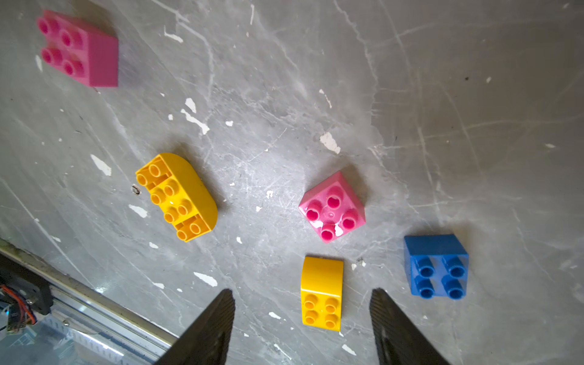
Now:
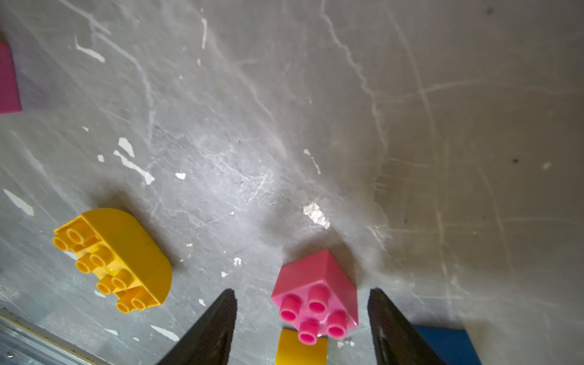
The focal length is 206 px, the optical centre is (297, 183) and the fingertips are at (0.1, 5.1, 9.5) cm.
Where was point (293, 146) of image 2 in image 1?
[311, 88]
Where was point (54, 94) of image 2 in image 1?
[143, 71]
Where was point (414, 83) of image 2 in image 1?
[391, 31]
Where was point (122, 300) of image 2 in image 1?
[181, 229]
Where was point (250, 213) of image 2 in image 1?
[280, 148]
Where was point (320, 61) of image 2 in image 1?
[328, 23]
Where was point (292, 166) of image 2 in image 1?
[311, 104]
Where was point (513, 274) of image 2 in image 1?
[483, 174]
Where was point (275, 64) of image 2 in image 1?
[298, 29]
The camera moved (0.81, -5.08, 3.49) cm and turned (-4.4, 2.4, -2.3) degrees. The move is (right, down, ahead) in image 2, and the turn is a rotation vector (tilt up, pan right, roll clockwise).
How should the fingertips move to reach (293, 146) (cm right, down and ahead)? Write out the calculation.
Match in image 1: (311, 88)
Lens distortion: small, but non-square pixels can throw off triangulation
Estimated depth ≈ 9.2 cm
Right of the camera ≈ -0.2 cm
Down from the camera ≈ -1.5 cm
Offset = (right, down, depth) − fingertips = (-0.2, -1.5, 9.2) − (0.1, 5.1, 9.5) = (-0.3, -6.6, -0.3) cm
Is that point where the fingertips would close? no
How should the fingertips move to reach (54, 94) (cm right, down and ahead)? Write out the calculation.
Match in image 1: (143, 71)
Lens distortion: small
Without the rotation = (143, 71) rotated by (4.4, -2.4, 2.3) degrees = (126, 38)
Parallax in x = 126 − 54 = 72 px
Pixels from centre = 126 − 297 = -171 px
Depth = (focal length × move right − pixels from centre × move ahead) ÷ parallax = (206 × 0.81 − (-171) × 3.49) ÷ 72 = (166.86 − (-596.79)) ÷ 72 = 763.65 ÷ 72 = 10.6 cm
Right of the camera ≈ -12.6 cm
Down from the camera ≈ -4.2 cm
Offset = (right, down, depth) − fingertips = (-12.6, -4.2, 10.6) − (0.1, 5.1, 9.5) = (-12.7, -9.3, 1.1) cm
Is that point where the fingertips would close? no
